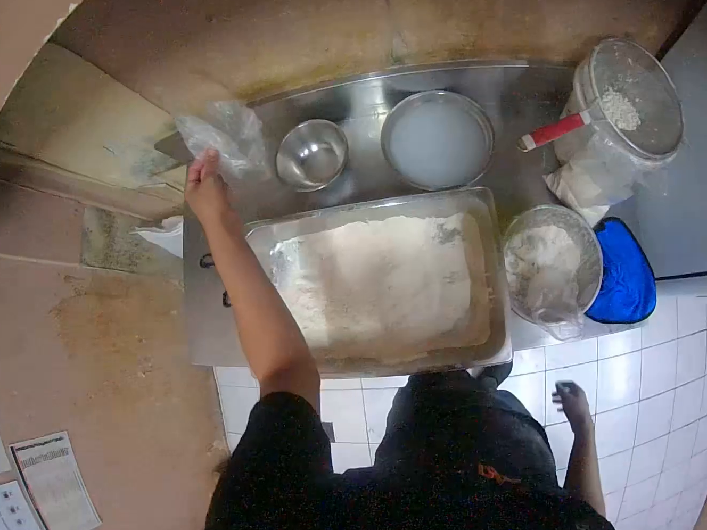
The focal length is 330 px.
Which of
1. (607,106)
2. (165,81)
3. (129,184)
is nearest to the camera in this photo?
(607,106)

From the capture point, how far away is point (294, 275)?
2.407 feet

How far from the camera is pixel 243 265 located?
45.0 cm

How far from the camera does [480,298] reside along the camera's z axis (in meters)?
0.631

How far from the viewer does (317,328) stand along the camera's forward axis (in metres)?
0.714

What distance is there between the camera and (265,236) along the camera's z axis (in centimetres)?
76.3

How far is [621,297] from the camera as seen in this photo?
536 millimetres

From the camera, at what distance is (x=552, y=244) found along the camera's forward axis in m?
0.605

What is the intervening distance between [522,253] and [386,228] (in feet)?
0.968

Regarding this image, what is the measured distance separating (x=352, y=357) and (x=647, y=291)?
71.4 cm

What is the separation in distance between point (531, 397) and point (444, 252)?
47.40 inches

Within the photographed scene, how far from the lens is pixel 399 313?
664 mm

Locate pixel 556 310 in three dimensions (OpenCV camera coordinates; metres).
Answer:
(0.388, 0.088, 0.539)

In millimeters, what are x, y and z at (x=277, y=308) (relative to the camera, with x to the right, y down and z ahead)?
(-110, 62, 459)

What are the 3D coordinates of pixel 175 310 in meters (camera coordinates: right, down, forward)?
(-0.906, 0.225, 1.468)

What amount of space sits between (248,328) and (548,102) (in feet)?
2.881

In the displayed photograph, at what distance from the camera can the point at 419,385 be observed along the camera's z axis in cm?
65.4

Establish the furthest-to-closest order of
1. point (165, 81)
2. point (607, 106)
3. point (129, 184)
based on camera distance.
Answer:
point (129, 184) → point (165, 81) → point (607, 106)

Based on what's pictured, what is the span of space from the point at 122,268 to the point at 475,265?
134.8cm

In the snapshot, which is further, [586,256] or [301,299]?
[301,299]

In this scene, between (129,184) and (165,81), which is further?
(129,184)

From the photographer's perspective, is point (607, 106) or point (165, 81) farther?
point (165, 81)

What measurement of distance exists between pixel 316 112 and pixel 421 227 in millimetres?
411
